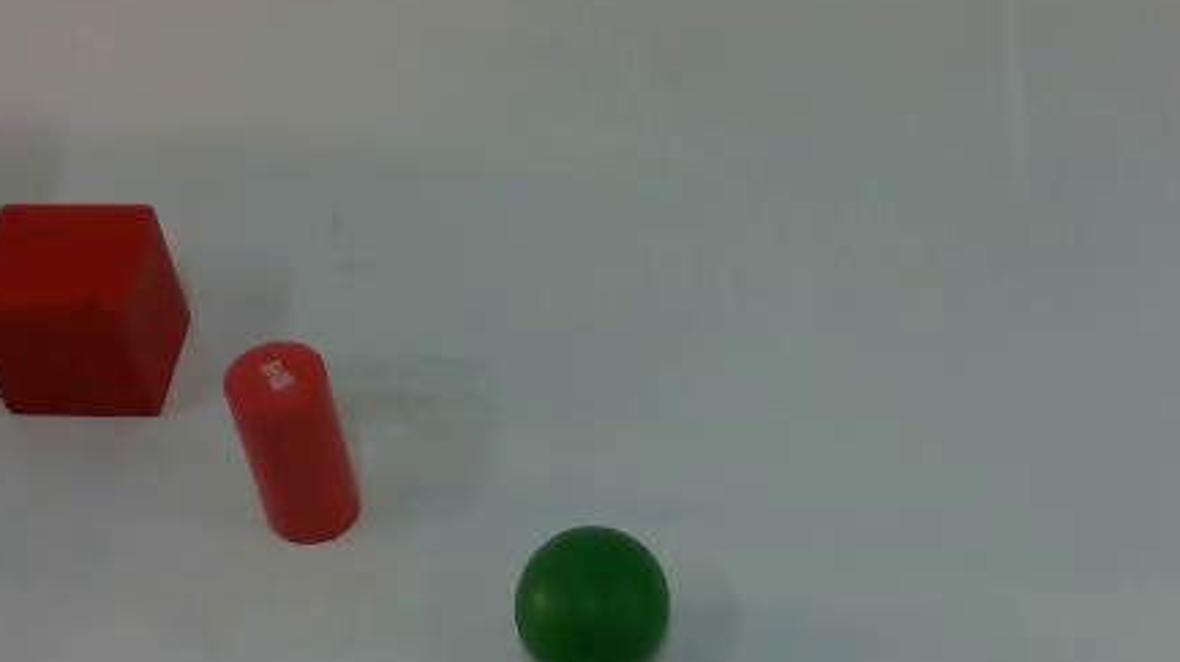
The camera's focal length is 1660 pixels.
In a copy of this image mirrored top-to-bottom, is the cube near column 72, row 306 to the left or right of the cylinder near column 292, row 437?
[1] left
[2] right
1
If the cube near column 72, row 306 were pulled directly toward the cylinder near column 292, row 437, would it move to the left or right in the image?
[1] left
[2] right
2
